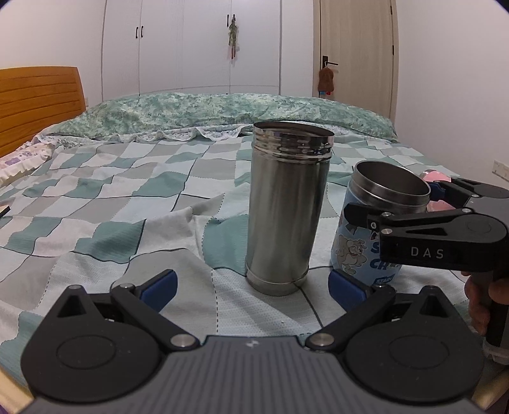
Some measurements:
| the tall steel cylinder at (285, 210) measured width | 5.8 centimeters |
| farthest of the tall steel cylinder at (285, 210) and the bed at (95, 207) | The bed |
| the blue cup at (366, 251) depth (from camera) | 19.4 centimeters |
